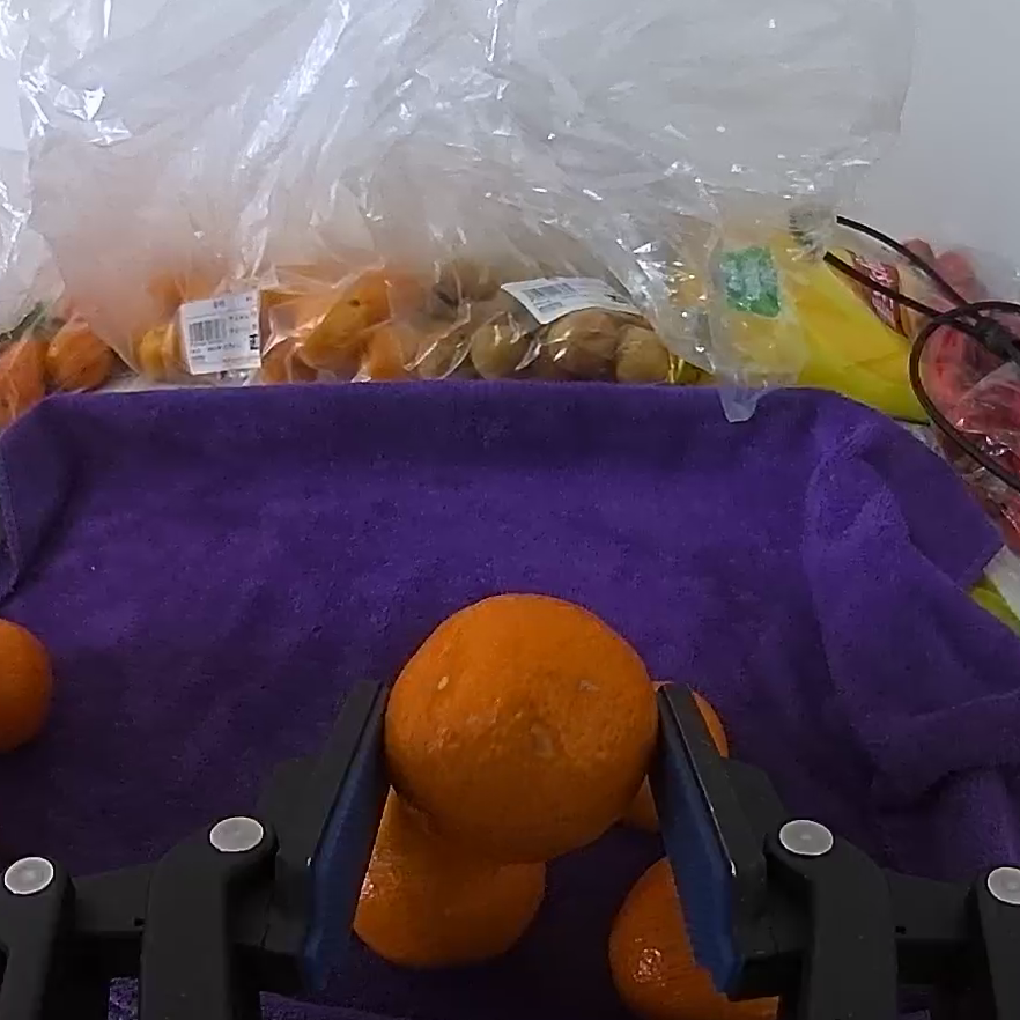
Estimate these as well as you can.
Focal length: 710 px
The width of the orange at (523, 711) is 4 centimeters.
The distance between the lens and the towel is 23 centimeters.
